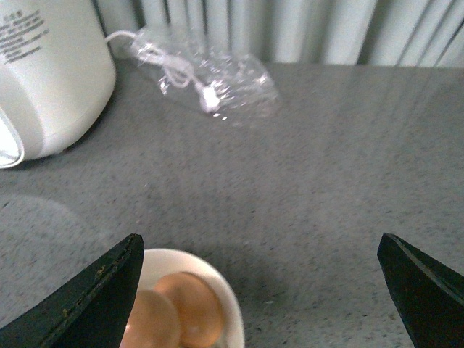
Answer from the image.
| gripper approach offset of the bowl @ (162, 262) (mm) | 73 |
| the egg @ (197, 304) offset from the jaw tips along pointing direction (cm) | 4.6 |
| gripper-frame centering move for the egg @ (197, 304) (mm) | left: 31, then down: 97 |
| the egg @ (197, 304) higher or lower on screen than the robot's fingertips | lower |
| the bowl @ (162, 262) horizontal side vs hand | left |
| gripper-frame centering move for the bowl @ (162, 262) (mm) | left: 59, then down: 87 |
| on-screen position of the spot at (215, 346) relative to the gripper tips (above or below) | below |
